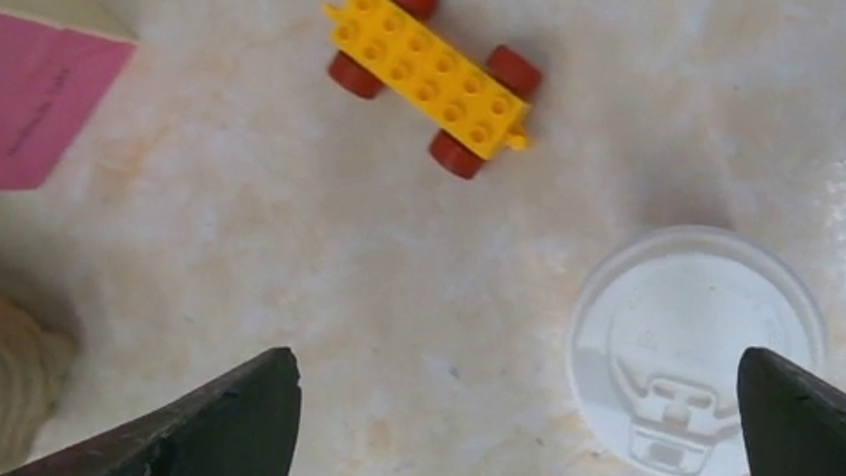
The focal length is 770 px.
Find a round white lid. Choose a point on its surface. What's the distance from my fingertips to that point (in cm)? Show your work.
Where the fingertips would meet: pixel (518, 360), depth ≈ 14.9 cm
Round white lid: pixel (692, 297), depth ≈ 25.5 cm
Forward = object depth − fingertip depth = 25.5 − 14.9 = 10.6 cm
Right of the fingertips ≈ 5.5 cm
Down from the fingertips ≈ -0.6 cm
Straight-line distance = √(forward² + right² + down²) = √(10.6² + 5.5² + (-0.6)²) = 12.0 cm
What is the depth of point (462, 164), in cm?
36.6
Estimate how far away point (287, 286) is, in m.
0.416
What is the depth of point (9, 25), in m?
0.338
